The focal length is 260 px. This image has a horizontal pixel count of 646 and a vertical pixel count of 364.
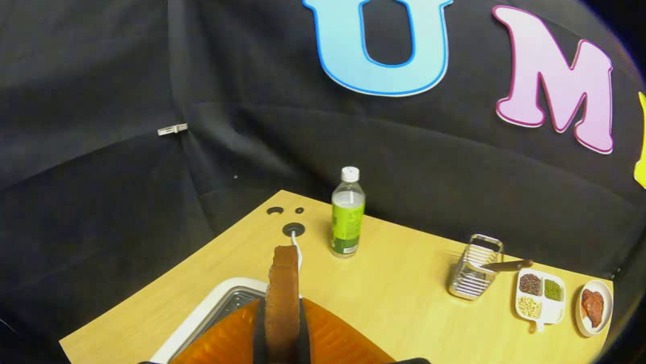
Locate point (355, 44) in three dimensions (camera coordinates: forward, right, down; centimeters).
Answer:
(51.4, 8.4, -35.0)

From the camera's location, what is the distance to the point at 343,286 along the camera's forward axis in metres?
0.457

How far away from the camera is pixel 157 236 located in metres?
0.739

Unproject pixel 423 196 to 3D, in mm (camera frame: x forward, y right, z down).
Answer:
(620, 249, 39)

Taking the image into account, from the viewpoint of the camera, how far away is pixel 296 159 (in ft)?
2.509

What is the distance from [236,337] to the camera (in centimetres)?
9.0

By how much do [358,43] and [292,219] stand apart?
1.682 feet

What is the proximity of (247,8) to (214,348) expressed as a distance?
32.03 inches

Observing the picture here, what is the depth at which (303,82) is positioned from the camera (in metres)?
0.628

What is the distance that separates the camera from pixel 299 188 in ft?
2.691

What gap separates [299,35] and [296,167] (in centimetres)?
43.3

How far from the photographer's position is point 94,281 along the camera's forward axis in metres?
0.523

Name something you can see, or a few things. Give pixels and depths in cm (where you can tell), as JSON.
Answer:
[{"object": "toaster", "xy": [212, 311], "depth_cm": 22.9}, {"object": "water bottle", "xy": [347, 213]}, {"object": "worktop", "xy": [405, 298], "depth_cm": 42.5}]

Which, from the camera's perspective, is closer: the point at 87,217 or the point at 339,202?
the point at 339,202

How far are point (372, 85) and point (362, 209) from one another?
31.2 cm

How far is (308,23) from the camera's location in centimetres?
53.1

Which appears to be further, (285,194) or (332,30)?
(285,194)

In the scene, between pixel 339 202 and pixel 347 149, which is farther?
pixel 347 149
